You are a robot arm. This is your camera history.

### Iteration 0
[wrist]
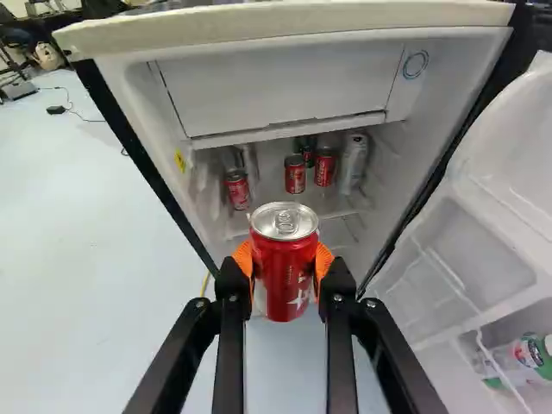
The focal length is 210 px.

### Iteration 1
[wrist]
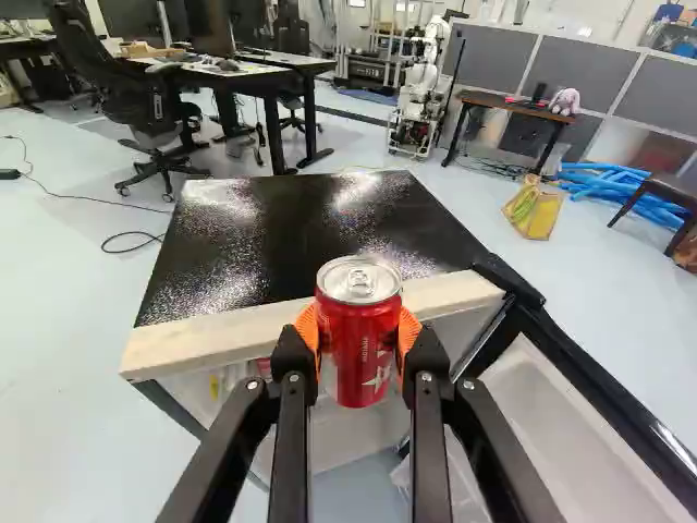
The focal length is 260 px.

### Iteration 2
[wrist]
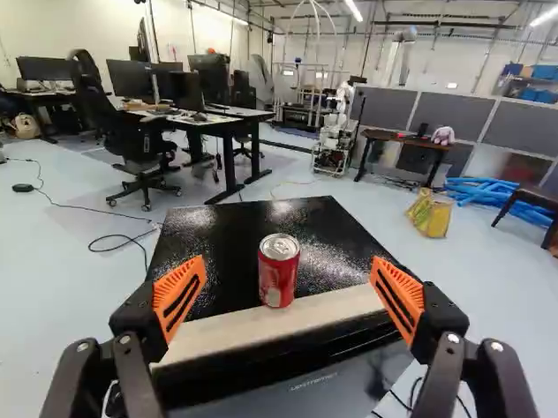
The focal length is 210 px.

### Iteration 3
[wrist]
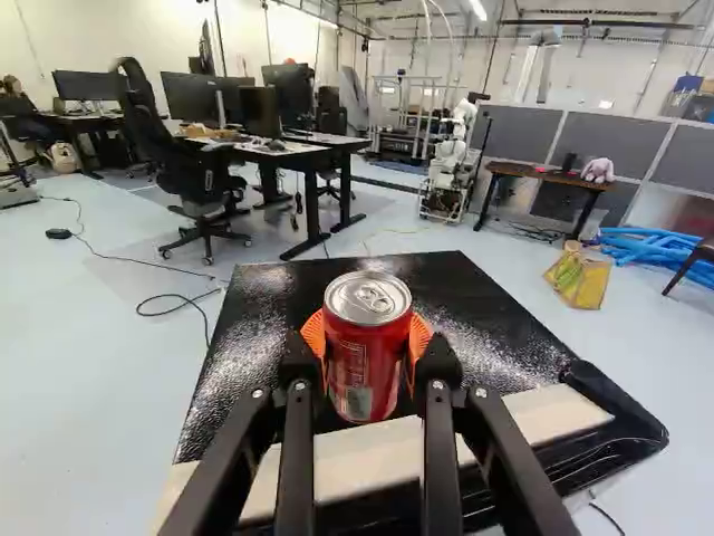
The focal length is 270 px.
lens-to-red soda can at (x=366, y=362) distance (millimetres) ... 165
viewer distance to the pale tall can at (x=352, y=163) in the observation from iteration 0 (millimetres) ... 513
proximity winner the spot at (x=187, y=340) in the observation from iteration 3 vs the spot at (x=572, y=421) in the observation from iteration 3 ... spot at (x=572, y=421) in the observation from iteration 3
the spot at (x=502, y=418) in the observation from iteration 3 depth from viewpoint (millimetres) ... 111
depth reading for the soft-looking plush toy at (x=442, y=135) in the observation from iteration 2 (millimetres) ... 2415
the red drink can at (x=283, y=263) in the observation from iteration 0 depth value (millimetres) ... 165
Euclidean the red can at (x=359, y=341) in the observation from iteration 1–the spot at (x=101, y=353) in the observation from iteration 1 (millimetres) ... 1355
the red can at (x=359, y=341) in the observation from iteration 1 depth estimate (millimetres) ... 170
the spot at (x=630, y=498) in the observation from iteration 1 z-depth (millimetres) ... 250
